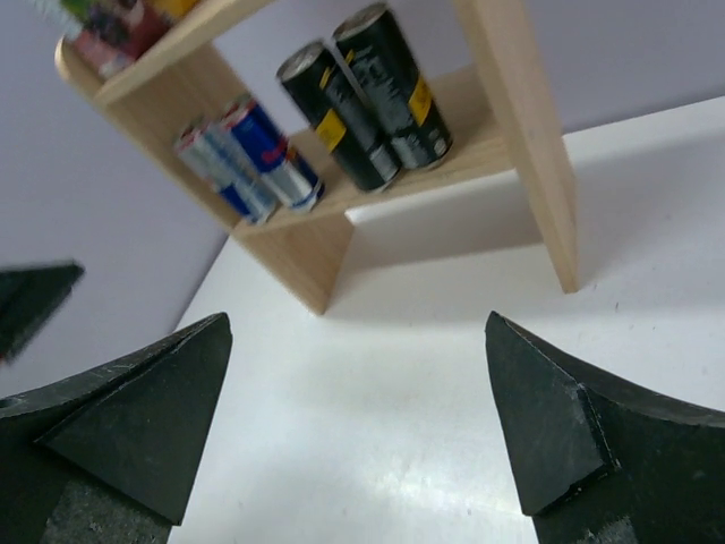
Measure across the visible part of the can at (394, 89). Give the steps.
Real size ≈ 4.9 cm
Edges: (371, 101), (421, 76)
Apparent size = √((421 - 371)² + (101 - 76)²) = 56 px
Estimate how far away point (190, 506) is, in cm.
62.0
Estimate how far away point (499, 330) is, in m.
0.131
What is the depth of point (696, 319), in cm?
43.5
